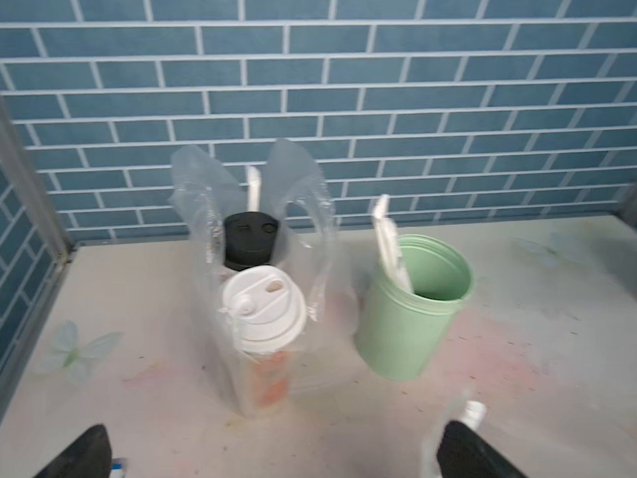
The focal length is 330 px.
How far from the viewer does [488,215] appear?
0.799 meters

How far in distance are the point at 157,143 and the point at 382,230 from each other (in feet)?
1.294

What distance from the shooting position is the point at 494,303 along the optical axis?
58.8cm

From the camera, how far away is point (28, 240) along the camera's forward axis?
20.71 inches

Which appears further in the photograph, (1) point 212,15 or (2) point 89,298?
(2) point 89,298

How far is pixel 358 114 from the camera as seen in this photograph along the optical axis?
579mm

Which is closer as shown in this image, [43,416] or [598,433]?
[43,416]

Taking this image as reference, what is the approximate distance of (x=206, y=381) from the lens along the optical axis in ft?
1.413

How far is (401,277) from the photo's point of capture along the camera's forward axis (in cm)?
39.1

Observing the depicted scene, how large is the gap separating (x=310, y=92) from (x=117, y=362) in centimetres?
47.2

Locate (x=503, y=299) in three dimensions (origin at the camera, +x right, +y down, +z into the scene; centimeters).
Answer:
(29.8, 9.3, 59.8)

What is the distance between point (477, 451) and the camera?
8.3 cm

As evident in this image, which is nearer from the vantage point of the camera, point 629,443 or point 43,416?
point 43,416

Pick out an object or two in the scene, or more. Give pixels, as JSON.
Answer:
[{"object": "plastic carrier bag", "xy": [191, 185]}]

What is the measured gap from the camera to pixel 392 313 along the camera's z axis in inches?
16.01

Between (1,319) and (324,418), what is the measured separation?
0.507 m

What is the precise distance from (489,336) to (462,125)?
340mm

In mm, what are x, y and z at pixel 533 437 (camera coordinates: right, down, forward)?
(256, 224, 445)
